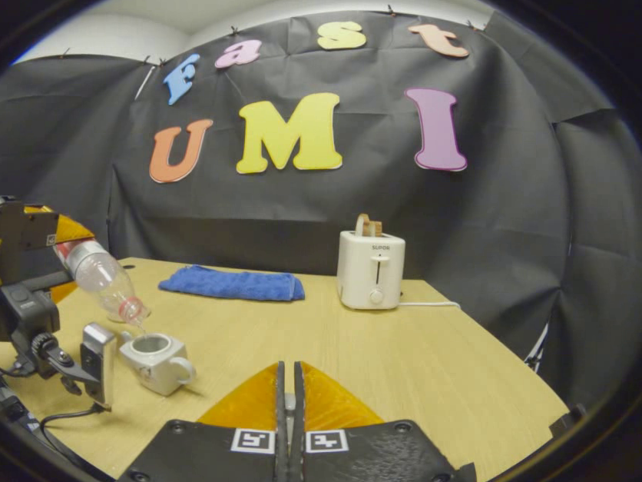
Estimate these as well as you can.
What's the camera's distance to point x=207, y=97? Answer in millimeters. 929
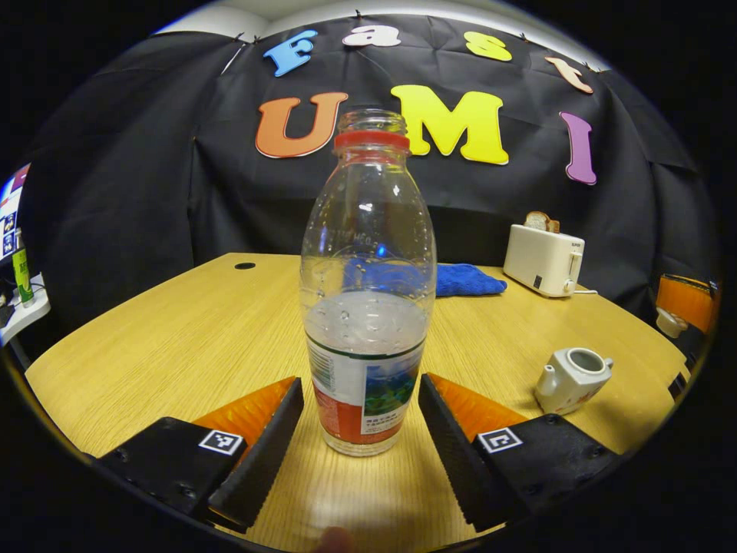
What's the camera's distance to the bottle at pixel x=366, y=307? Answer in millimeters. 87
